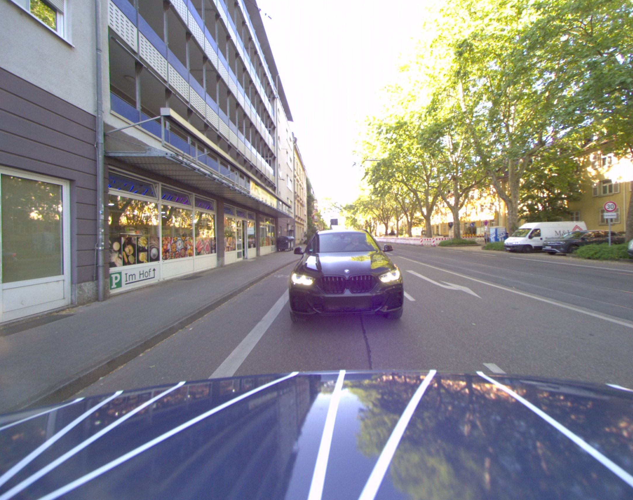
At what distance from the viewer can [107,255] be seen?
659 cm

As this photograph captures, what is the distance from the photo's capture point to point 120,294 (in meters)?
7.03

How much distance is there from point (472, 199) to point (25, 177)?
56798mm

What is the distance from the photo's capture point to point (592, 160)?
2486 cm

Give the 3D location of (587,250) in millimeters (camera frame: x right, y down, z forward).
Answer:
(15742, 51, 13920)

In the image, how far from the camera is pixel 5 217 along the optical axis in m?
4.74

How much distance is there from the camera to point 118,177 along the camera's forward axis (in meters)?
6.89

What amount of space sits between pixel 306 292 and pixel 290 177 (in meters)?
30.7

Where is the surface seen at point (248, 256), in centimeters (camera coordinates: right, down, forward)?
(-401, 35, 1697)

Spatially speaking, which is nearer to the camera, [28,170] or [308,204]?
[28,170]

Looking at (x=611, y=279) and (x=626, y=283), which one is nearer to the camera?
(x=626, y=283)

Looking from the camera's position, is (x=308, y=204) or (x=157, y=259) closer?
(x=157, y=259)

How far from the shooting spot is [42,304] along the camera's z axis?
5280 mm

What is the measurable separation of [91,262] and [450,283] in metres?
9.34

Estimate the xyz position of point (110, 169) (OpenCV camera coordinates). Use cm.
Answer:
(-459, -184, 648)

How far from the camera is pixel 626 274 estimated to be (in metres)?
8.73

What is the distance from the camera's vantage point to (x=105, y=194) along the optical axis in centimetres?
653

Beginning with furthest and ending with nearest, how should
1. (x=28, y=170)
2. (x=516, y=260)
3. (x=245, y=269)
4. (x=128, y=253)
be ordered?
(x=516, y=260) → (x=245, y=269) → (x=128, y=253) → (x=28, y=170)

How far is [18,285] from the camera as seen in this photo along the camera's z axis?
4.98 metres

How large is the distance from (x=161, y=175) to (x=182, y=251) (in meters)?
2.99

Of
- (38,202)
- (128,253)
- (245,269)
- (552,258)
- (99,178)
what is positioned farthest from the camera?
(552,258)

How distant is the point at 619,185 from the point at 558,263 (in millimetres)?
20239

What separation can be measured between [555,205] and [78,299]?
123 ft
